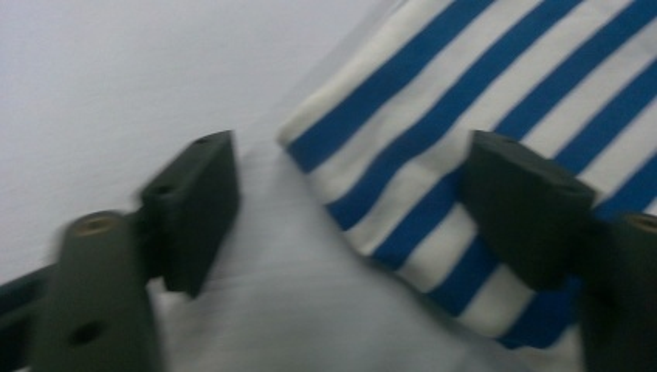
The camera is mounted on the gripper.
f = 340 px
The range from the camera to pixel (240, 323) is 0.090 metres.
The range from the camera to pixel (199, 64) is 0.117 metres.
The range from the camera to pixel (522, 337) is 0.081 metres.
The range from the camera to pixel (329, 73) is 0.118 metres.
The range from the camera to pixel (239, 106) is 0.112 metres.
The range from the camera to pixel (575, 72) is 0.094 metres.
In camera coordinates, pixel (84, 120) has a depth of 0.108 metres.
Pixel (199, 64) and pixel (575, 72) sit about 0.117 metres from each other.
